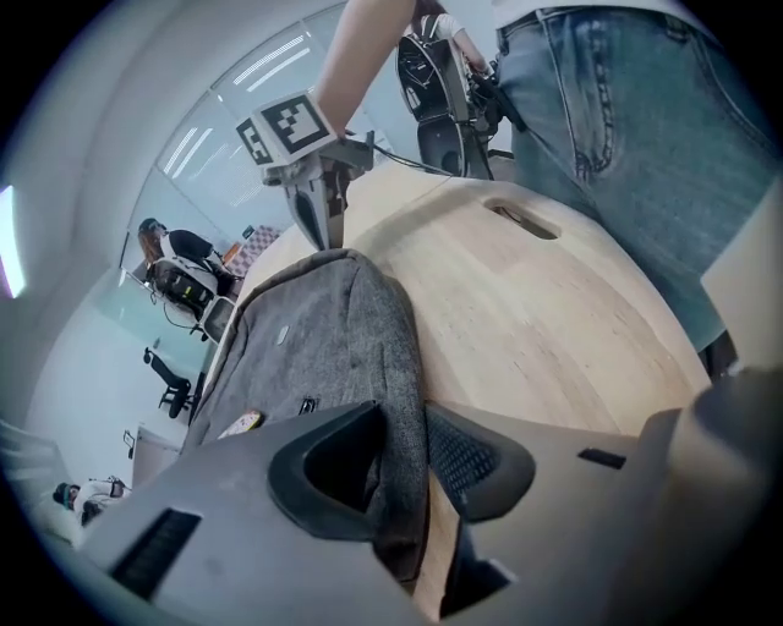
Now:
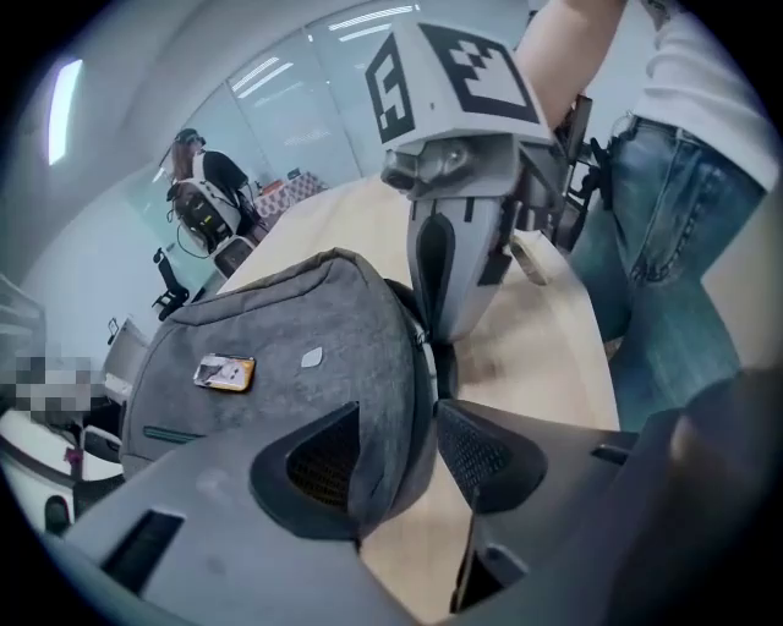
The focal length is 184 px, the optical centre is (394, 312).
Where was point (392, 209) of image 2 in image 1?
[351, 226]
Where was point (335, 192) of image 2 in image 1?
[290, 233]
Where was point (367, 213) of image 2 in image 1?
hidden
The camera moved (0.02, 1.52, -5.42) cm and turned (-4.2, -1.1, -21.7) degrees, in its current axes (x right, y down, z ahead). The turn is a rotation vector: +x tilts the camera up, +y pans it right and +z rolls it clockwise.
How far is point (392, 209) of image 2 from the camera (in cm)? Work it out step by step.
Match in image 1: (351, 226)
Lens distortion: small
Without the rotation = (351, 226) rotated by (4.2, 1.1, 21.7) degrees = (392, 200)
Parallax in y = 200 - 209 = -9 px, too small to triangulate
Estimated depth ≈ 40.6 cm
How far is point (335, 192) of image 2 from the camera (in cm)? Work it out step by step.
Match in image 1: (290, 233)
Lens distortion: too large to triangulate
Estimated depth ≈ 66.3 cm
